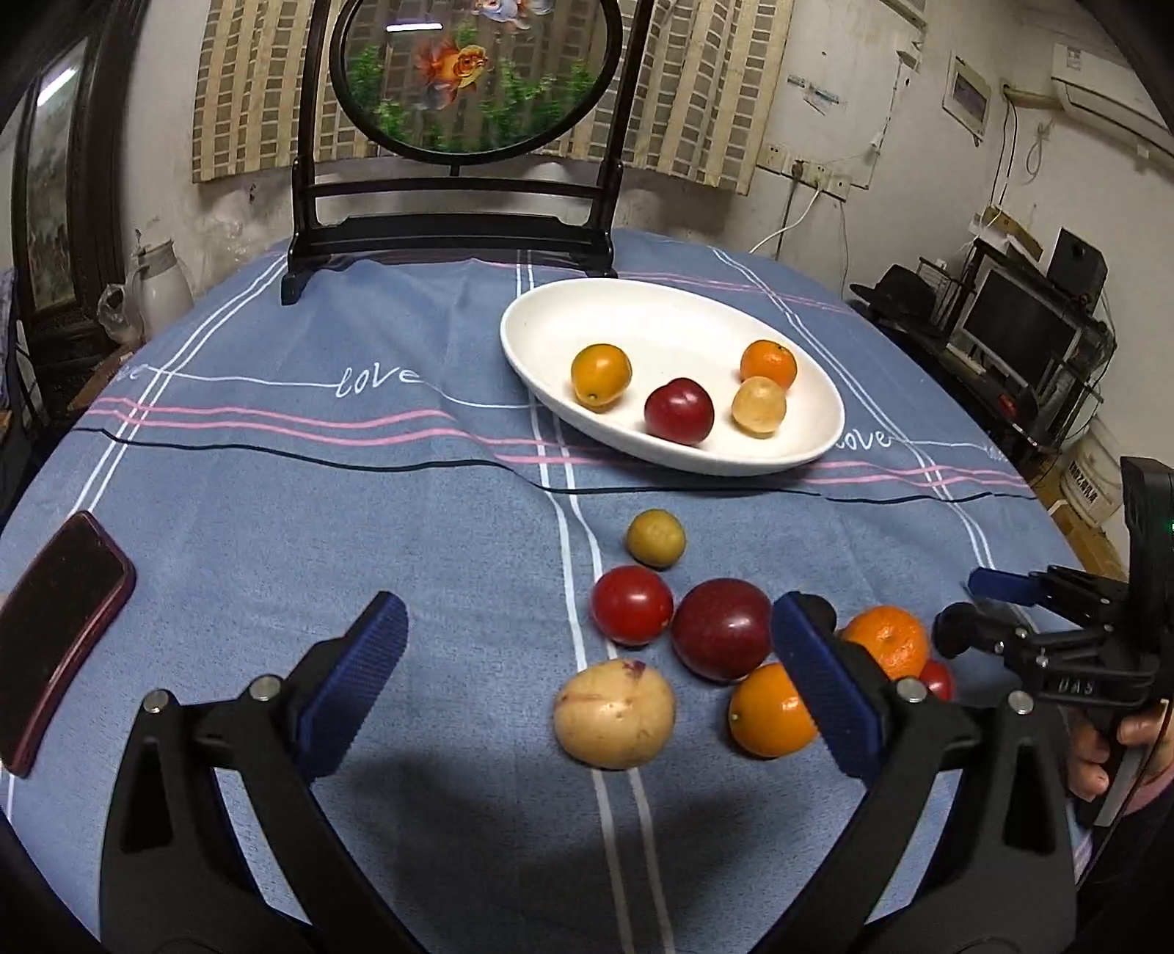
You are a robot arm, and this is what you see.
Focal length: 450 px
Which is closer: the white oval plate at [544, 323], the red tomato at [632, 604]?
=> The red tomato.
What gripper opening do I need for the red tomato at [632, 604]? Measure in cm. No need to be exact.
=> About 3 cm.
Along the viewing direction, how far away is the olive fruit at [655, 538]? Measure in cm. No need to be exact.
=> About 20 cm.
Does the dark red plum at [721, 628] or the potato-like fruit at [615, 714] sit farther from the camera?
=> The dark red plum.
